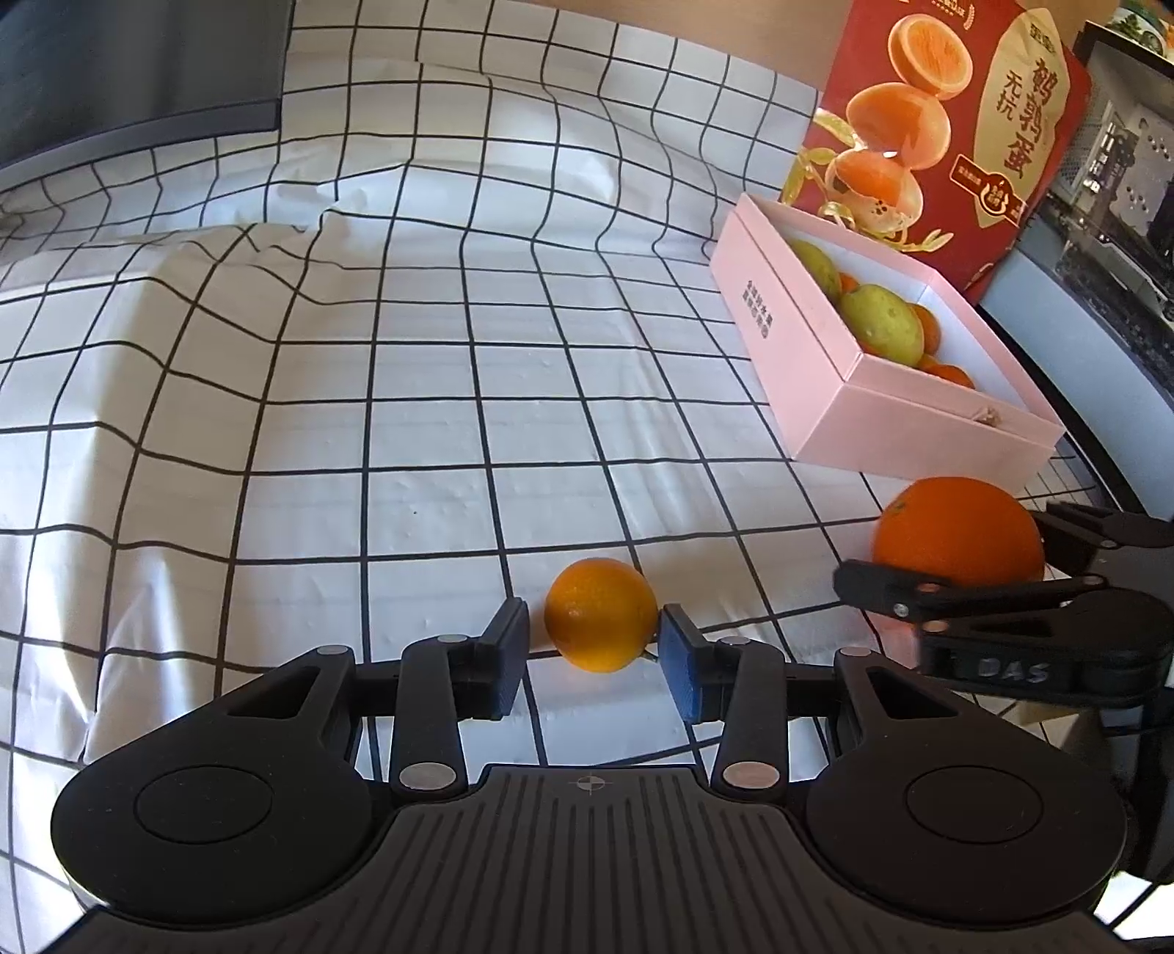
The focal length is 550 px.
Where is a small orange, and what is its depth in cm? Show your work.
Pixel: (600, 615)
Endpoints: (560, 574), (642, 656)
Size in the image = √((642 − 560)² + (656 − 574)²) = 116 px
True size ≈ 3.2 cm
Depth = focal length × true size ÷ size in the image = 550 × 3.2 ÷ 116 = 15.2 cm
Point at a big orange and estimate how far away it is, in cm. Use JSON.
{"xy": [958, 530], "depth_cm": 17.2}
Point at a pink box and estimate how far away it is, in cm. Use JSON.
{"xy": [866, 397], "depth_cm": 22.6}
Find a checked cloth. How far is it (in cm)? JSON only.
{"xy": [367, 382], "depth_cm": 22.6}
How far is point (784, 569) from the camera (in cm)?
21.3
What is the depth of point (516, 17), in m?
0.285
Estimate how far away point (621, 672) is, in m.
0.169
